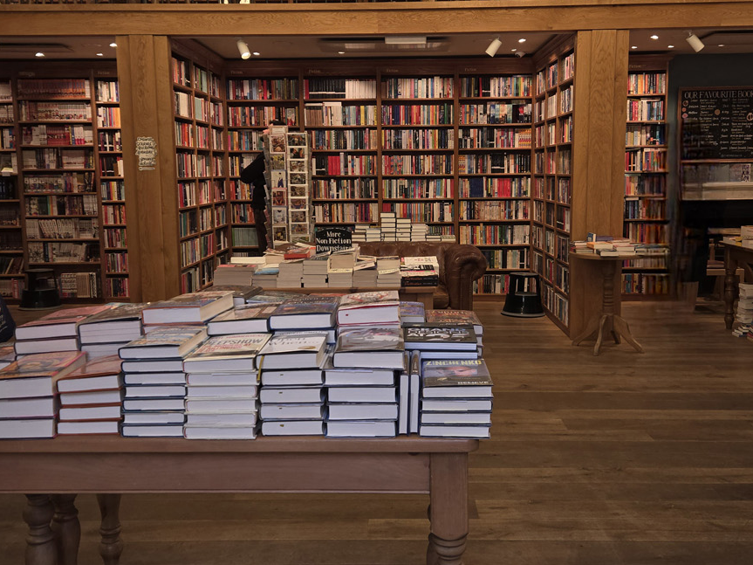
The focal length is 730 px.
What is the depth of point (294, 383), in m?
1.680
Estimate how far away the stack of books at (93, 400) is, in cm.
167.9
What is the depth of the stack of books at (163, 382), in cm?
168.8
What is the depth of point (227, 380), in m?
1.669
